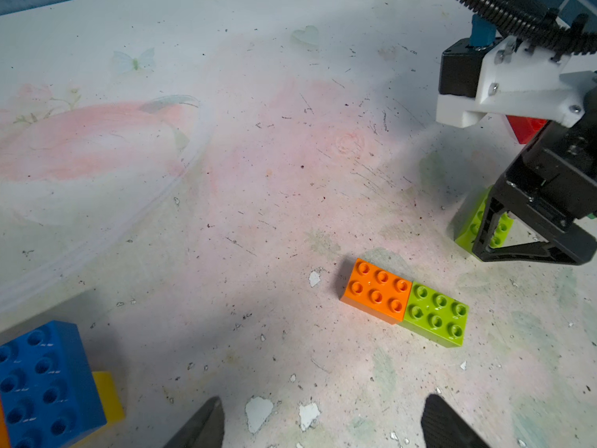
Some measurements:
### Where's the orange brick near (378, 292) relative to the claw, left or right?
right

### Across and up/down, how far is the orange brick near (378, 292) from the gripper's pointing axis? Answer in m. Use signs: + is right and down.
0.041, 0.030

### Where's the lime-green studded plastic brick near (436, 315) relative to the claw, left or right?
right

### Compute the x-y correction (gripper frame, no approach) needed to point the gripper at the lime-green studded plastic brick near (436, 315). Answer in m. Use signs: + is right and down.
0.084, 0.044

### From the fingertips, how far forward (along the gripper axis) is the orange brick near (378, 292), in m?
0.102

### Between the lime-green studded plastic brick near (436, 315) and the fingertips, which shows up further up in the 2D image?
the lime-green studded plastic brick near (436, 315)

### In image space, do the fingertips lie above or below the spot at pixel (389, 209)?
below

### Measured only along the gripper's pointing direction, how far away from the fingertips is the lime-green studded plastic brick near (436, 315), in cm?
9.4

